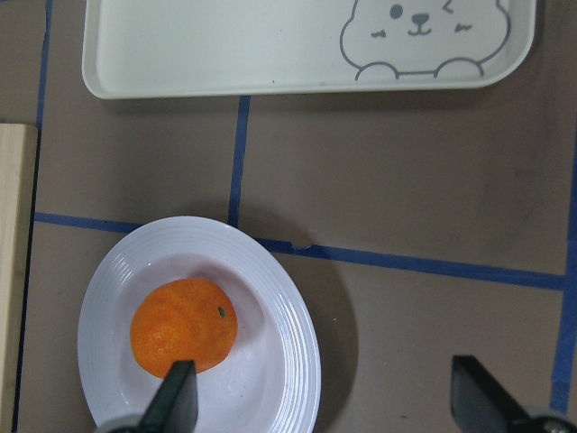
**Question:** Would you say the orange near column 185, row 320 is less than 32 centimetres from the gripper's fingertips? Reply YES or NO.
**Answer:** YES

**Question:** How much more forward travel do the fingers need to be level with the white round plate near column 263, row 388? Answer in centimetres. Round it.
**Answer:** Estimated 15 centimetres.

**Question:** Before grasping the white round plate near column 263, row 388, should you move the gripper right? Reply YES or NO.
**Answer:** NO

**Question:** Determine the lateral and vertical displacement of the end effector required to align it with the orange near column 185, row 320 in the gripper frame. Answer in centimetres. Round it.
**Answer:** To line the gripper up with the orange near column 185, row 320 in its own frame, it should move 8 centimetres to the left and 3 centimetres down.

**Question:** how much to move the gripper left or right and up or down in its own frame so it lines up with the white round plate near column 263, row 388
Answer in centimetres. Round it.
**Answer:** The gripper should go 3 centimetres to the left and 9 centimetres down.

